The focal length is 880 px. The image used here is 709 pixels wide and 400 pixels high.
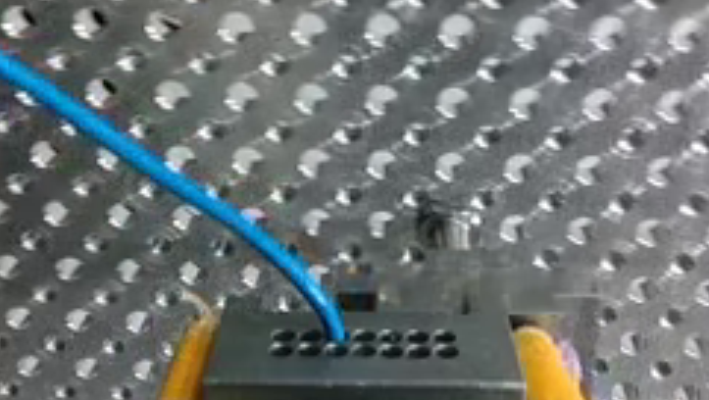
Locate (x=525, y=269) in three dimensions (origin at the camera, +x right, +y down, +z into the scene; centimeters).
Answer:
(5.2, 2.1, 26.7)

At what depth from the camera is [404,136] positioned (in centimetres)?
25.0

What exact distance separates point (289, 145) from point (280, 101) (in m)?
0.014

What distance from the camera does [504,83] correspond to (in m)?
0.241

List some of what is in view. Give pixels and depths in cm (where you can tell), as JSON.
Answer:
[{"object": "grey connector", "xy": [360, 360], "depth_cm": 12.1}, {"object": "small peg", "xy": [448, 230], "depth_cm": 25.6}, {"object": "blue cable", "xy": [63, 107]}, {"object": "perforated table", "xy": [681, 63], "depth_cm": 23.5}]

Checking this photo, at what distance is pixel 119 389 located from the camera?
0.992ft

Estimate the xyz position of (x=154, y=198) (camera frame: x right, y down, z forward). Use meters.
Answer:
(-0.060, 0.000, 0.266)

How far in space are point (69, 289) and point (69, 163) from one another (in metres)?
0.045

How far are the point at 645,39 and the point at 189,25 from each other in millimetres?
121

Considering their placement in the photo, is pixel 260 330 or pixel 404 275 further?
pixel 404 275

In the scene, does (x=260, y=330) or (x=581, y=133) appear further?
(x=581, y=133)

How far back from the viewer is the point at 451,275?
268mm

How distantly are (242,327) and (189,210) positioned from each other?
14.1 cm

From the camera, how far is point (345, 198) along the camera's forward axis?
26.2cm

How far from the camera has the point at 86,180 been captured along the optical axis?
26.5 centimetres

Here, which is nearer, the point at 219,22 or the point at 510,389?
the point at 510,389

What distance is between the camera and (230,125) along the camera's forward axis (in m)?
0.253

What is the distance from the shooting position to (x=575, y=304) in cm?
27.1
